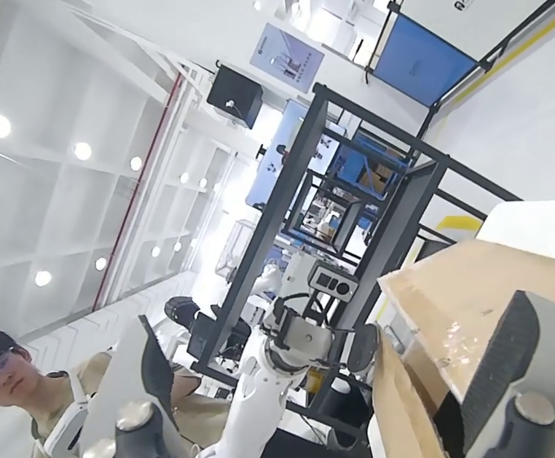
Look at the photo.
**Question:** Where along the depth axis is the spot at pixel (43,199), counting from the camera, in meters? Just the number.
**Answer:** 4.302

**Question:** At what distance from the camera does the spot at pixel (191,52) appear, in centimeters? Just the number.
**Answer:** 365.9

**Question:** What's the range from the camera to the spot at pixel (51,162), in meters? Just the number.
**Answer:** 4.248

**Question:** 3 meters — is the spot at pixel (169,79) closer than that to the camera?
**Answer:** nope

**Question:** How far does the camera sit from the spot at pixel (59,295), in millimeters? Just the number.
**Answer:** 4950

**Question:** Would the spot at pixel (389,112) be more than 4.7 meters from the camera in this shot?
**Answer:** nope

